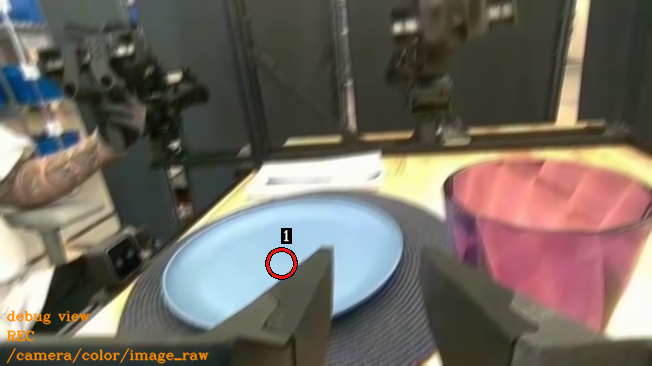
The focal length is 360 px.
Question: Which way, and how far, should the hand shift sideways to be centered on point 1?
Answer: 3.2 inches to the left

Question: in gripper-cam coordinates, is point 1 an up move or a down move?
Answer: down

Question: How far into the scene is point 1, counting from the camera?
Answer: approx. 16.1 inches

